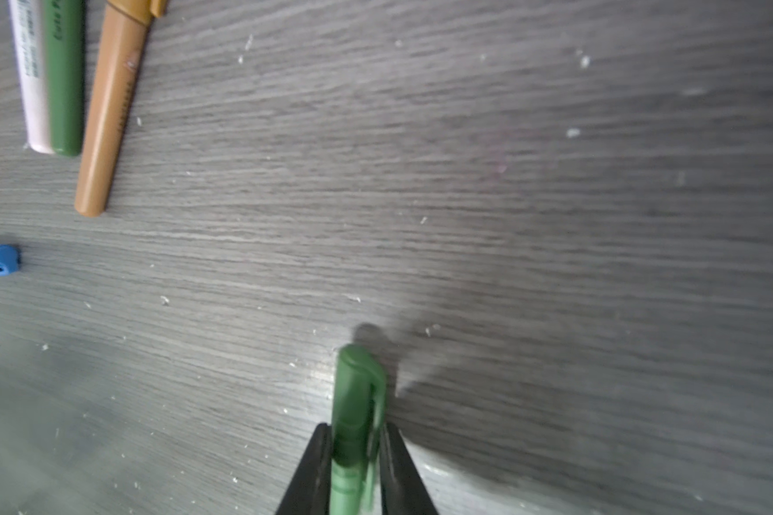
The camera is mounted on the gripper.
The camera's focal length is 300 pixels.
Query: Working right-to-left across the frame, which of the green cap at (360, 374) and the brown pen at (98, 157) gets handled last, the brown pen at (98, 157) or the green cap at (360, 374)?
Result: the brown pen
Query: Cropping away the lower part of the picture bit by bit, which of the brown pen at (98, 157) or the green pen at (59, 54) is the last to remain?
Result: the green pen
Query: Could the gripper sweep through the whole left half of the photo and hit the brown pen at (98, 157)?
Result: yes
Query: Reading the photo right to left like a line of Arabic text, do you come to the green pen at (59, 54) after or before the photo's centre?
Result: after
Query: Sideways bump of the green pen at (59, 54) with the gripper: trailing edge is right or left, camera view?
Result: right
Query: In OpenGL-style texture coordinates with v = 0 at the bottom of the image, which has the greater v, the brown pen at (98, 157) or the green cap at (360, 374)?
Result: the brown pen
